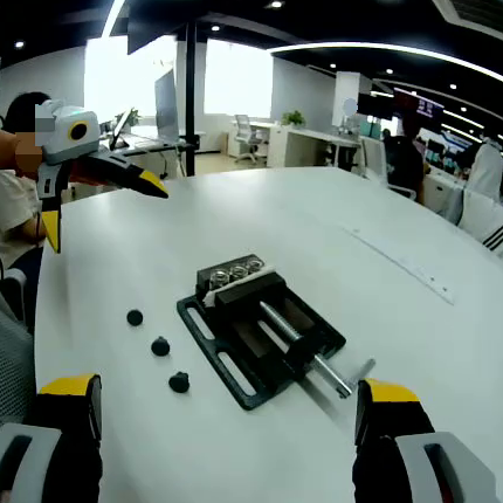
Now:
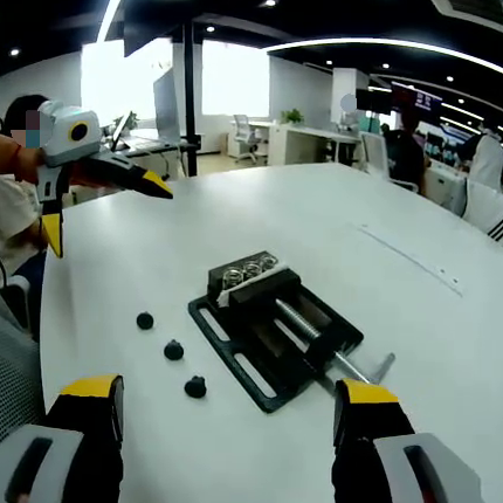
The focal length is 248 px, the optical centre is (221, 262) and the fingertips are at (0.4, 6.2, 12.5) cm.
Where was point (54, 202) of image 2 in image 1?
[53, 199]
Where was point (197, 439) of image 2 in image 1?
[179, 432]
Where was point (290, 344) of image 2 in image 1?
[272, 345]
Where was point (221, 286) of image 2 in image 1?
[208, 286]
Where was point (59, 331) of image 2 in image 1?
[54, 325]
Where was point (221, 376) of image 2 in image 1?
[205, 372]
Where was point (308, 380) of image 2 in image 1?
[287, 381]
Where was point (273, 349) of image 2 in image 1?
[255, 349]
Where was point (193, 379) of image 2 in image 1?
[177, 374]
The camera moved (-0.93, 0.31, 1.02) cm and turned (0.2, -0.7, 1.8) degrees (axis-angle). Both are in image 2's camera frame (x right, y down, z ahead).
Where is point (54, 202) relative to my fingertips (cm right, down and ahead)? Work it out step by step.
In image 1: (53, 199)
Lens distortion: too large to triangulate
Estimated depth ≈ 23.1 cm
Right of the camera ≈ -19.1 cm
Down from the camera ≈ -6.8 cm
From the fingertips = (right, down, depth) - fingertips = (-19.1, -6.8, 23.1) - (0.4, 6.2, 12.5) = (-19.5, -13.0, 10.6) cm
Is that point where the fingertips would close? no
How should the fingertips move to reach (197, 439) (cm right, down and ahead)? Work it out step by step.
In image 1: (179, 432)
Lens distortion: too large to triangulate
Estimated depth ≈ 15.9 cm
Right of the camera ≈ -1.9 cm
Down from the camera ≈ 13.9 cm
From the fingertips = (right, down, depth) - fingertips = (-1.9, 13.9, 15.9) - (0.4, 6.2, 12.5) = (-2.3, 7.7, 3.4) cm
Is that point where the fingertips would close? no
